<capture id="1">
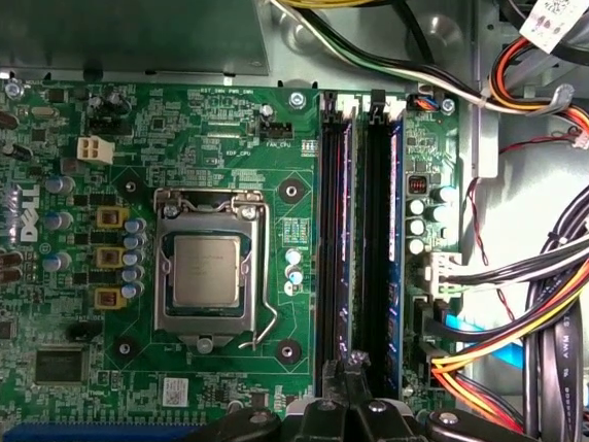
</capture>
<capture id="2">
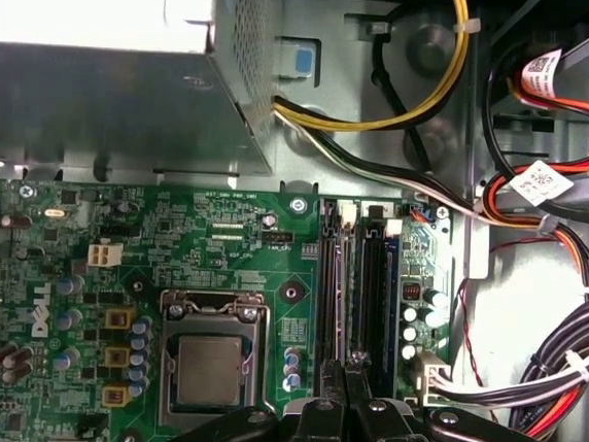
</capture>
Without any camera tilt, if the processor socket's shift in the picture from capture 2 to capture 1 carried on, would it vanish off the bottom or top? top
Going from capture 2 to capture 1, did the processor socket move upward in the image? yes
